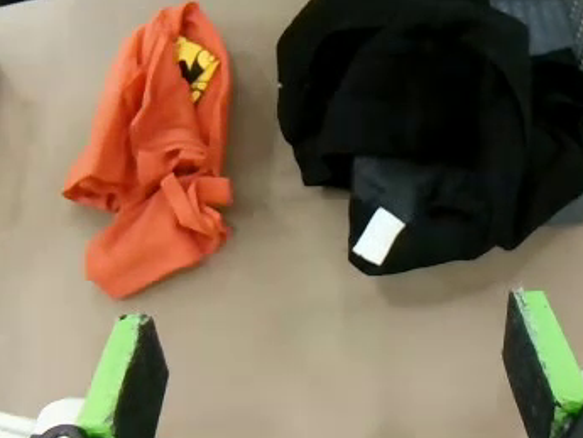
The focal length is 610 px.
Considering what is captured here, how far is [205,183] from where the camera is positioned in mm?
610

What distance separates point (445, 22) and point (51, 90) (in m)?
0.571

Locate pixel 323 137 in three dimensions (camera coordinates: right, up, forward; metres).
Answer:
(0.025, 0.064, 0.485)

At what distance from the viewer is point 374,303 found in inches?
23.39

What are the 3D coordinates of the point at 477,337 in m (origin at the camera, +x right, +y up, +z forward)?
(0.174, -0.115, 0.558)

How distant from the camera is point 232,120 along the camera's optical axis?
69.8 cm

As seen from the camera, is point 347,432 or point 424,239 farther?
point 347,432

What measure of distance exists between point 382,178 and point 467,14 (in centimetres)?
14.1

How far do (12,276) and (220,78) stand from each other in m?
0.357

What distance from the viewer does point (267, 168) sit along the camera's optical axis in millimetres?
667

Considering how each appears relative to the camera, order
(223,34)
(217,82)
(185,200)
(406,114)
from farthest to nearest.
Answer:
(223,34) > (217,82) > (185,200) > (406,114)

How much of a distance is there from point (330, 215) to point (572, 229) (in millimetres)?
246

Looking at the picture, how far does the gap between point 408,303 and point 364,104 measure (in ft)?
0.710

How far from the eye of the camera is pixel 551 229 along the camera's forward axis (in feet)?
1.865

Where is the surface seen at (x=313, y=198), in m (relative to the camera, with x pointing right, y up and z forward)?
(0.023, 0.021, 0.643)

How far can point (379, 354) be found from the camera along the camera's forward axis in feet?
1.897

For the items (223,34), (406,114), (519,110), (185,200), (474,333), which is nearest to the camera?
(519,110)

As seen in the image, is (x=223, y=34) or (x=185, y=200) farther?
(x=223, y=34)

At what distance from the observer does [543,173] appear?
1.546 feet

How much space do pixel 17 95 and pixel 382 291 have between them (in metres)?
0.576

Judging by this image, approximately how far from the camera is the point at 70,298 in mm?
683

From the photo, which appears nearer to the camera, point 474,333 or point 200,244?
point 474,333

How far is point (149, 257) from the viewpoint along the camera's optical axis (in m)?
0.629
